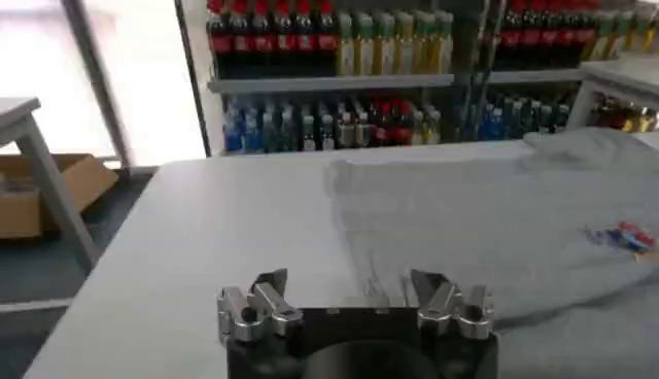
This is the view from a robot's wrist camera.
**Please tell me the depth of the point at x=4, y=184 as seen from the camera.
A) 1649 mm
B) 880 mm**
A

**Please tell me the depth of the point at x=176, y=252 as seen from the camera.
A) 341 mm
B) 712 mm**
A

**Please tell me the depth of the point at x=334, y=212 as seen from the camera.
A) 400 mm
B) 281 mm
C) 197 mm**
A

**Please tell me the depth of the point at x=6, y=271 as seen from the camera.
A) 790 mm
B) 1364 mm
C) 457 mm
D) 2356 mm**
B

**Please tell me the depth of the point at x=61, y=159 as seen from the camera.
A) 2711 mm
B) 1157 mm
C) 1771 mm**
C

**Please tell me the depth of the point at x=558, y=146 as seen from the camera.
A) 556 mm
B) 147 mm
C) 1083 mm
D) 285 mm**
A

